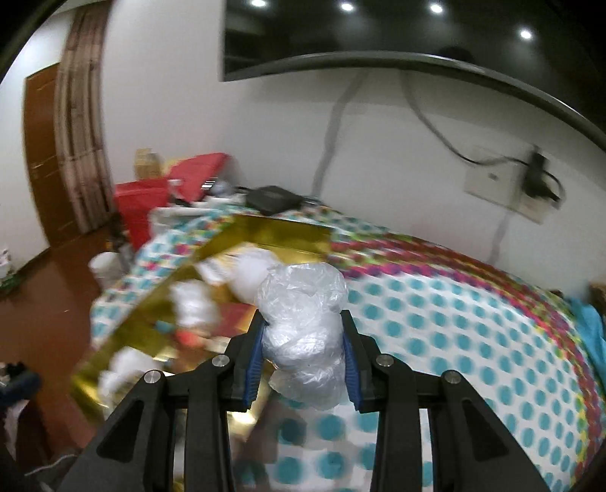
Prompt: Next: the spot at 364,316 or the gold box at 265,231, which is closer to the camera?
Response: Looks like the spot at 364,316.

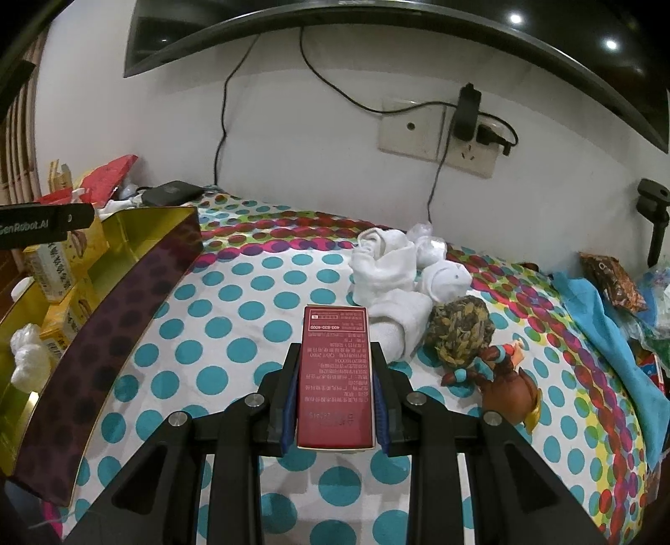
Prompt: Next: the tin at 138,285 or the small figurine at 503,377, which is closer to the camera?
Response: Looks like the small figurine.

